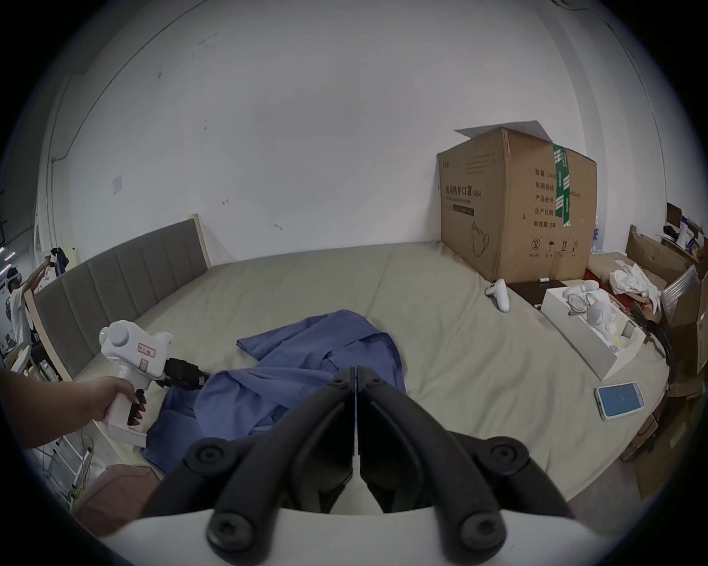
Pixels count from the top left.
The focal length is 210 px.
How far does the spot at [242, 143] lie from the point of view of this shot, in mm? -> 935 millimeters
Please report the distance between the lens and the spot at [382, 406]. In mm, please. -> 72 millimeters
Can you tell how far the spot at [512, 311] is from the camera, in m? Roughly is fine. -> 0.44 meters
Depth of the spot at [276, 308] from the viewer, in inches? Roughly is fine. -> 23 inches
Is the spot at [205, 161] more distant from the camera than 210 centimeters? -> No
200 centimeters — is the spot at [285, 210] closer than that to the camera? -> Yes
